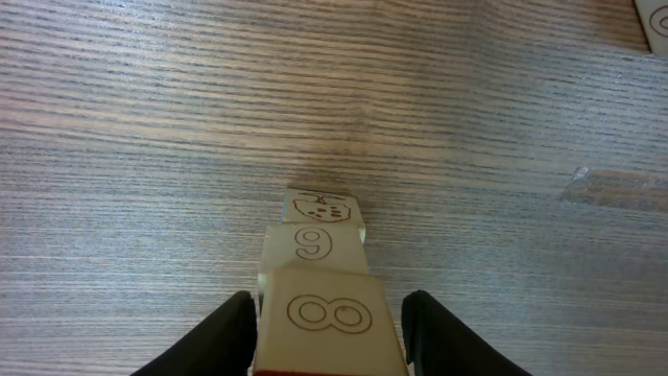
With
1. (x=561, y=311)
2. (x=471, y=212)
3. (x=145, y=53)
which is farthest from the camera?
(x=561, y=311)

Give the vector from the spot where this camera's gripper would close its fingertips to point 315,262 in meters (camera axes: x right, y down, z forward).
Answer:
(-0.004, -0.013, 0.000)

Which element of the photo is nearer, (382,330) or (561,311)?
(382,330)

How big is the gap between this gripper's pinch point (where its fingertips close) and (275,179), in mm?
65

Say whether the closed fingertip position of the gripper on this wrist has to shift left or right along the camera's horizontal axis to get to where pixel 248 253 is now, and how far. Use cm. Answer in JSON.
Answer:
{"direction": "left", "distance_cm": 3.8}

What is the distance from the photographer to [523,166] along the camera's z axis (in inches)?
5.90

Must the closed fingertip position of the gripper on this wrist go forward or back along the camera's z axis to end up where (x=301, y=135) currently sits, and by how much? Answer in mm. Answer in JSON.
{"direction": "forward", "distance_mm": 41}

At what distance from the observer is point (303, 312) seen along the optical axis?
75 mm

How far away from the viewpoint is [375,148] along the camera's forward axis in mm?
141

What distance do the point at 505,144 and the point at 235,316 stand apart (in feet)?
0.42

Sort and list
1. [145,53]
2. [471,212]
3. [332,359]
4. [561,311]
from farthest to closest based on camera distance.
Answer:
1. [561,311]
2. [471,212]
3. [145,53]
4. [332,359]

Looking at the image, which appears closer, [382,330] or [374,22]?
[382,330]

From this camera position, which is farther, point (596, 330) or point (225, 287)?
point (596, 330)

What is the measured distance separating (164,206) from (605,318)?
0.789 feet

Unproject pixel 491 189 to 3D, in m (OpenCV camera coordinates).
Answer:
(0.071, 0.000, 0.153)

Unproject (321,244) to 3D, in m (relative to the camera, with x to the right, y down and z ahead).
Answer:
(-0.004, 0.017, 0.104)

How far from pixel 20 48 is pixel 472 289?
0.705ft

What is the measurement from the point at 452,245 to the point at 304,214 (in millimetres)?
81

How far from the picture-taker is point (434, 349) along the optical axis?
7.4cm

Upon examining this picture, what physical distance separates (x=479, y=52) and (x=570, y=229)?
0.10m

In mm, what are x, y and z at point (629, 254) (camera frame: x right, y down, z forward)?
(153, 34, 174)

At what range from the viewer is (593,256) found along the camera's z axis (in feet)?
0.57

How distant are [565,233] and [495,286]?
0.04 m

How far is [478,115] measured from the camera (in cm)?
13.9

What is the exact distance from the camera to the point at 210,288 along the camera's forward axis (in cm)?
16.2

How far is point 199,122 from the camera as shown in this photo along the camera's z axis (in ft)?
0.43

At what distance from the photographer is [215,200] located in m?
0.14
